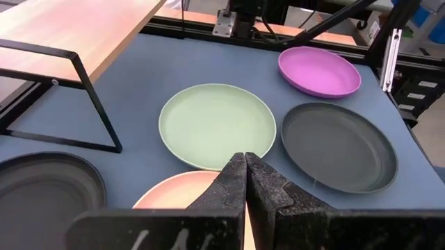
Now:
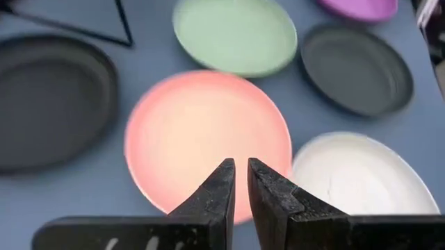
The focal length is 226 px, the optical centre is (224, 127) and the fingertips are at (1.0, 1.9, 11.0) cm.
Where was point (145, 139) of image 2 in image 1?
out of view
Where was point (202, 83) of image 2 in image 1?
[193, 181]
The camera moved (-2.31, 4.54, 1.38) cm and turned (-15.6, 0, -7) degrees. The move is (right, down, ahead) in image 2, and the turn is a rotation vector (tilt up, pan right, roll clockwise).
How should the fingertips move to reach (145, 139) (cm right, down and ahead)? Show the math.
Same point in image 1: out of view, so can't triangulate
Estimated depth ≈ 26.1 cm
Right of the camera = (x - centre x) × depth / focal length = (145 - 224) × 26.1 / 226 = -9.1 cm
Down from the camera = (y - centre y) × depth / focal length = (139 - 127) × 26.1 / 226 = 1.4 cm
From the fingertips = (right, down, depth) - fingertips = (-9.1, 1.4, 26.1) - (1.0, 1.9, 11.0) = (-10.1, -0.5, 15.1) cm
Would the fingertips close on that exact spot? no
